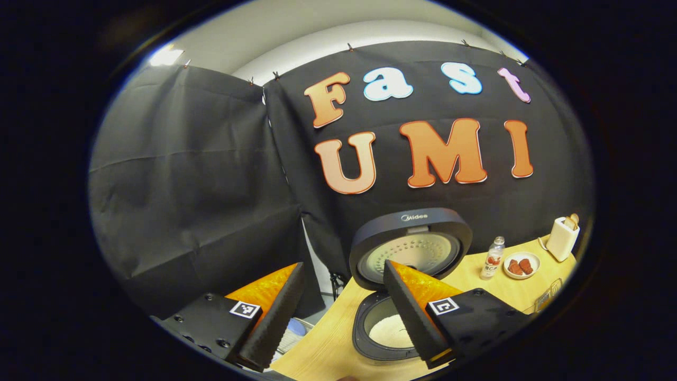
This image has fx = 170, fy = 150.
<question>Give me the range from the camera to the point at <282, 243>. Use inches. Answer in JSON.</question>
<answer>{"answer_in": 33.6}</answer>
<question>Which sits in front relative to the camera, the point at <277, 143> or the point at <423, 141>? Answer in JSON.</question>
<answer>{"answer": "point at <423, 141>"}</answer>
<question>How far is the point at <349, 306> located from the point at <423, 141>, in inches? Answer in JSON.</question>
<answer>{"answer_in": 30.4}</answer>
